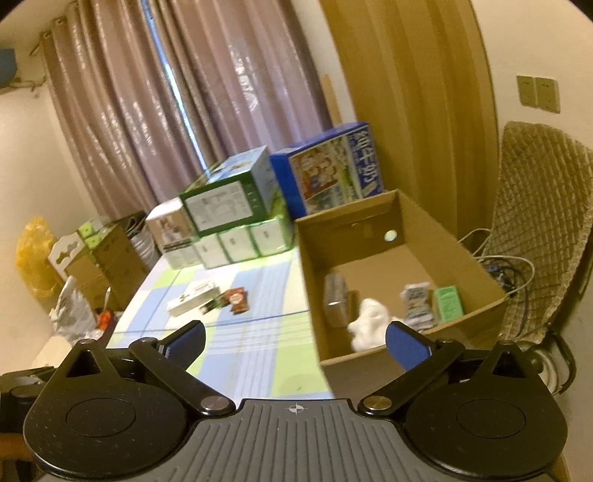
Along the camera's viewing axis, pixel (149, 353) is 8cm out.
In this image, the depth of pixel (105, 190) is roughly 173cm.
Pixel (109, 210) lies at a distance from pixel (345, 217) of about 202cm.
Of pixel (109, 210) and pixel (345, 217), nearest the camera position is pixel (345, 217).
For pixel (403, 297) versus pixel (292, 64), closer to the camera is pixel (403, 297).
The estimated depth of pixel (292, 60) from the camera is 126cm.
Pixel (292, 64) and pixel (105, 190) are 161cm apart.
